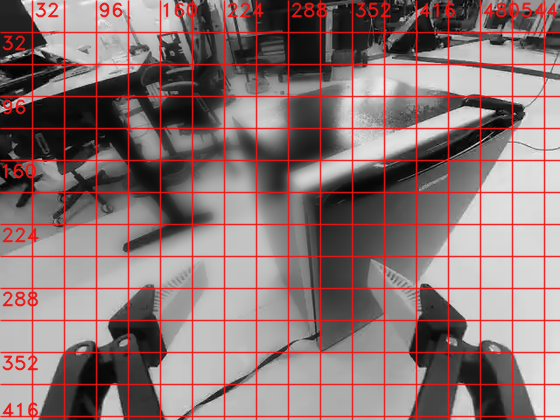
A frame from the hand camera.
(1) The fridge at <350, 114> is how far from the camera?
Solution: Around 44.6 cm.
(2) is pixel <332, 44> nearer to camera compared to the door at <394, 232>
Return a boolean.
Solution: False
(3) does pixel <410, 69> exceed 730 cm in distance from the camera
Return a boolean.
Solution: False
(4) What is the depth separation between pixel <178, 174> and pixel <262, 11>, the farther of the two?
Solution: Around 172.3 cm.
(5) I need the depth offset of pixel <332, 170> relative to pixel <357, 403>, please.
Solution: Around -39.1 cm.
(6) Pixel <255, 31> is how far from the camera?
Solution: Around 341.8 cm.
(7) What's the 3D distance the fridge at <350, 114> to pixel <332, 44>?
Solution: Around 462.2 cm.
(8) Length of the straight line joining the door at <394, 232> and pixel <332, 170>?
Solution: Around 20.3 cm.
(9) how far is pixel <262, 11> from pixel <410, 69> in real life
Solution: Around 253.7 cm.
